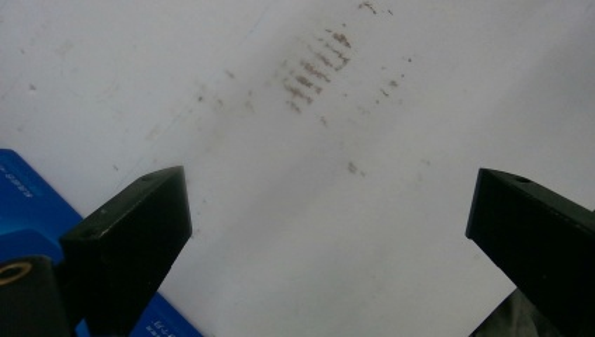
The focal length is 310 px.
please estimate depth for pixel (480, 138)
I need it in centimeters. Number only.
24.1
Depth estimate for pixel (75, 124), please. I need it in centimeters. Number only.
25.9
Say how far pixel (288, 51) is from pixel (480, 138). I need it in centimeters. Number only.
16.9
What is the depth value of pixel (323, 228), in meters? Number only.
0.250
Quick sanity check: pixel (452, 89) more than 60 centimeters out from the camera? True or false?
False
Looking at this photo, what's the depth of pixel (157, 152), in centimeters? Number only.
25.6
